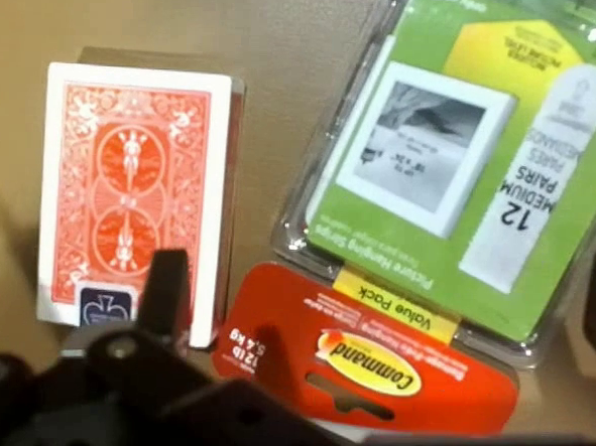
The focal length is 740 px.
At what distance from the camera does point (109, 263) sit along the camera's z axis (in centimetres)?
25.5

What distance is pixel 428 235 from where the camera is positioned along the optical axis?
238 millimetres

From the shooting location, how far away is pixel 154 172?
9.77 inches

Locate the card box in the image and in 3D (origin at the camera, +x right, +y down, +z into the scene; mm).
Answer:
[136,180], at (-55, -15, 250)

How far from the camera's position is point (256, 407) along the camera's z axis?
9.4cm

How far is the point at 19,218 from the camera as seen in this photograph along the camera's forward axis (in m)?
0.31

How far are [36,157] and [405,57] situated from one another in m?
0.16

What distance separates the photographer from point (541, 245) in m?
0.23

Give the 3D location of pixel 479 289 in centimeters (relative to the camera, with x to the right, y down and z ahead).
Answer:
(5.7, 2.1, 24.0)

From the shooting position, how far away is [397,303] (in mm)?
256

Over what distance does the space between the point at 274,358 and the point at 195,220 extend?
0.191ft

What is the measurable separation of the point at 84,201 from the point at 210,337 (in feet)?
0.21

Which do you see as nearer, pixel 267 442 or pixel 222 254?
pixel 267 442

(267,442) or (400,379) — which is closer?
(267,442)

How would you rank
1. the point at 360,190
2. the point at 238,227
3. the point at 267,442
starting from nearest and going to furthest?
the point at 267,442
the point at 360,190
the point at 238,227

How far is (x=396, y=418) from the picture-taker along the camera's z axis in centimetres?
26.4

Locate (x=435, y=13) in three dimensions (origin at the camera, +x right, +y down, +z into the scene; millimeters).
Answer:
(42, -65, 230)

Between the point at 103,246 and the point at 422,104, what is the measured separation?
118 mm
